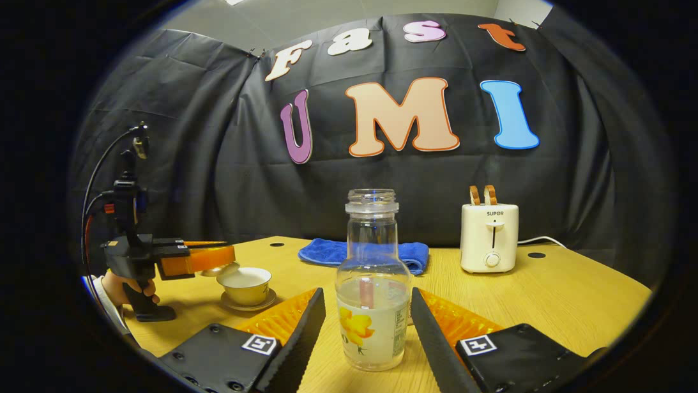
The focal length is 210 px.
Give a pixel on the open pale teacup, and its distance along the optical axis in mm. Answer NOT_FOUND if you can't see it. 245,284, 256 mm
